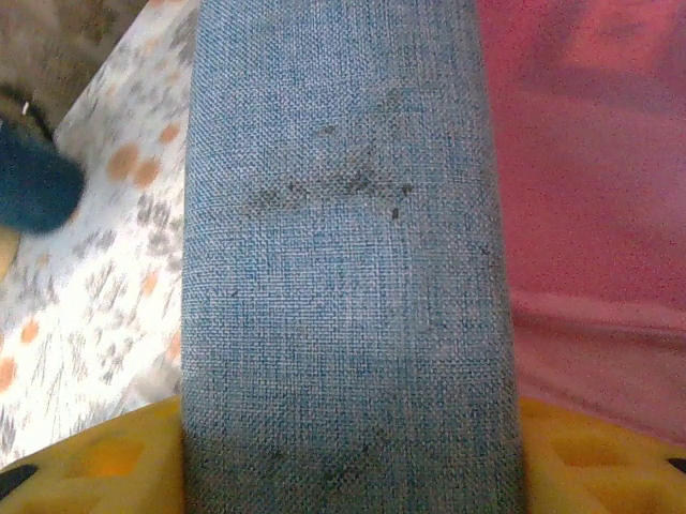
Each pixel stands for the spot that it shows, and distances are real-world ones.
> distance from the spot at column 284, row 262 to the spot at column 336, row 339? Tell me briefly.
~0.6 inches
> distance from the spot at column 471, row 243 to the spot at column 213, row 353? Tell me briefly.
~1.7 inches
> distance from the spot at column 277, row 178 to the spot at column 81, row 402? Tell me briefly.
~12.2 inches
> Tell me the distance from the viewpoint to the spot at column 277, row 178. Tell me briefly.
Close to 2.6 inches.
